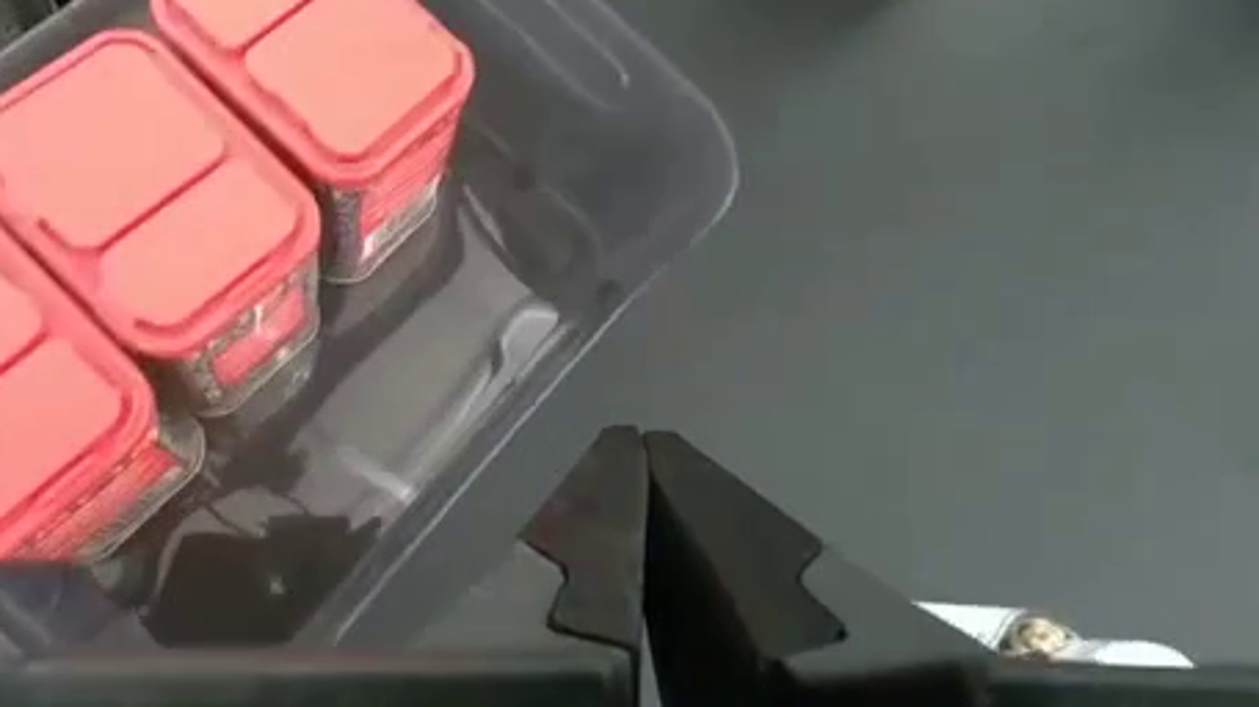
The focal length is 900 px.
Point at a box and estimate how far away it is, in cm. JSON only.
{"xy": [111, 164], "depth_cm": 18.2}
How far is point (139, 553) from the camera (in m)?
0.238
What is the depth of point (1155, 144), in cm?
38.0
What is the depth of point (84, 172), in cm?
18.0
